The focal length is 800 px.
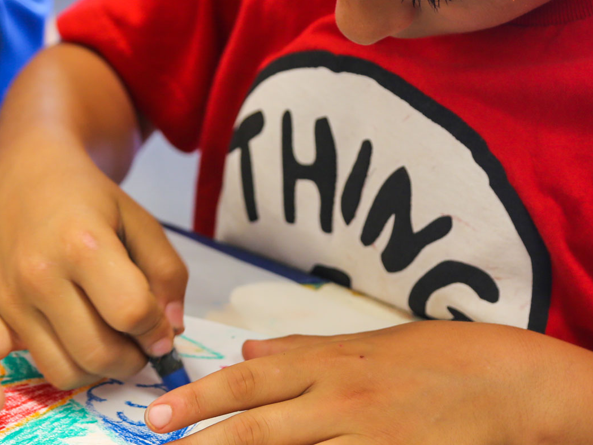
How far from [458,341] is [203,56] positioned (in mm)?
350

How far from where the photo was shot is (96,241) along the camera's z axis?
0.42 m

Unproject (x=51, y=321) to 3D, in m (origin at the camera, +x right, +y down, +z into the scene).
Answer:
(-0.13, 0.05, 0.42)

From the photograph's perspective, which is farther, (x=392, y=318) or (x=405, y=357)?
(x=392, y=318)

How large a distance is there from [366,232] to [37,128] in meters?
0.23

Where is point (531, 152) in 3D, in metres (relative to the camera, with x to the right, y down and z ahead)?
(0.13, -0.04, 0.49)

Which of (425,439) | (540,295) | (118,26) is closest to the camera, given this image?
(425,439)

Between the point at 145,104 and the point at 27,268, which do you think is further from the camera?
the point at 145,104

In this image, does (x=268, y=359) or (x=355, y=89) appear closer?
(x=268, y=359)

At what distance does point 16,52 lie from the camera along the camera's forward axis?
77 centimetres

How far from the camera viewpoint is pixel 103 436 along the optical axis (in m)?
0.40

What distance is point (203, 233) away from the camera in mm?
748

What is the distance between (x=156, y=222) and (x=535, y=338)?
0.22 metres

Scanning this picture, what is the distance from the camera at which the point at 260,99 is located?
59cm

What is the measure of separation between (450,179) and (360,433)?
0.64ft

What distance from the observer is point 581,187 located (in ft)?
1.57

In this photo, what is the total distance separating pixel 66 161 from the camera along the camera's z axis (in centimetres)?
49

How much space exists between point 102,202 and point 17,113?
16 centimetres

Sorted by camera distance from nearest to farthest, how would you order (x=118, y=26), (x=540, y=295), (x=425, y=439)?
(x=425, y=439) → (x=540, y=295) → (x=118, y=26)

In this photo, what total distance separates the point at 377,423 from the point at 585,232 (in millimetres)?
179

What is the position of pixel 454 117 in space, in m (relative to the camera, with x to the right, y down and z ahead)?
(0.09, -0.06, 0.51)

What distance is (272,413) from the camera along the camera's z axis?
0.38m

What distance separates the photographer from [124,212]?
0.46 meters
